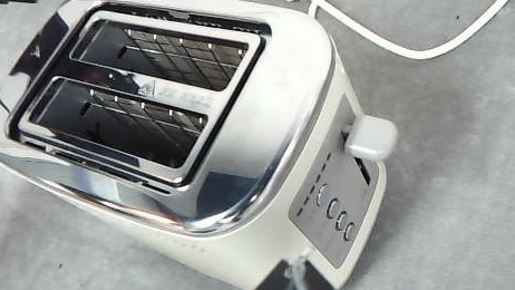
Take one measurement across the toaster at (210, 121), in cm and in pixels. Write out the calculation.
True span ≈ 29.1 cm
Edges: (41, 30), (377, 211)
Span in the image = √((377 - 41)² + (211 - 30)²) = 382 px
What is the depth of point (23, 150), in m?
0.334
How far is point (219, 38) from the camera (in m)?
0.318
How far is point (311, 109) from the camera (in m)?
0.273
